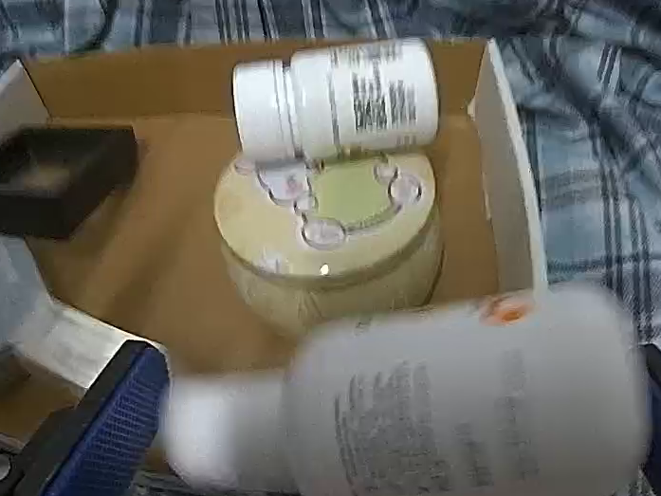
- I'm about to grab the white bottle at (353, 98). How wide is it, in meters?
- The white bottle at (353, 98) has a width of 0.031 m.
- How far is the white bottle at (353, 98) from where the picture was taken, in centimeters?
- From the lens, the white bottle at (353, 98) is about 16.1 cm away.
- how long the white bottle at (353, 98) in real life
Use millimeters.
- The object referred to as the white bottle at (353, 98) is roughly 57 mm long.
